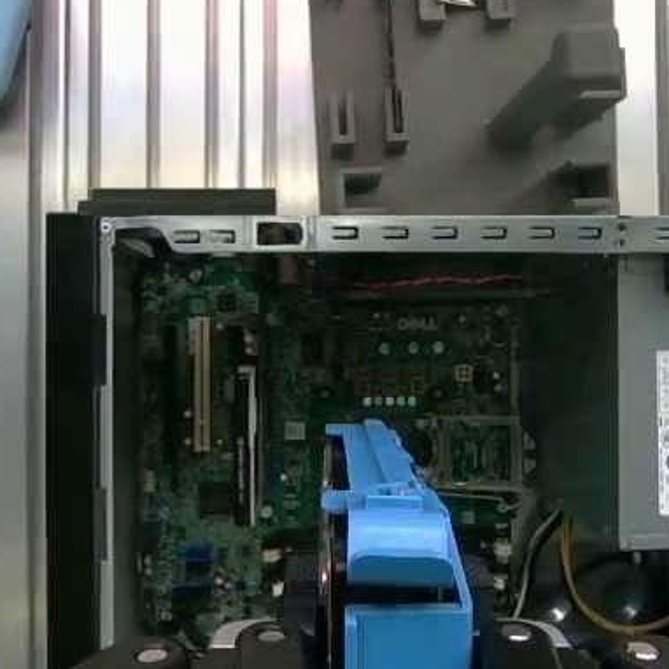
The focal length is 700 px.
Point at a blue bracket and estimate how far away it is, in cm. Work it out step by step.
Position in the image: (407, 654)
Edge pixels: (348, 583), (463, 571)
Span in pixels = sqrt((463 - 348)^2 + (583 - 571)^2) = 116 px
Physical span ≈ 2.1 cm
Distance = focal length * physical span / span in pixels = 700 * 2.1 / 116 = 12.7 cm
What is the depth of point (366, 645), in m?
0.12
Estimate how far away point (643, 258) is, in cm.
32.3
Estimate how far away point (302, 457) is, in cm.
45.5
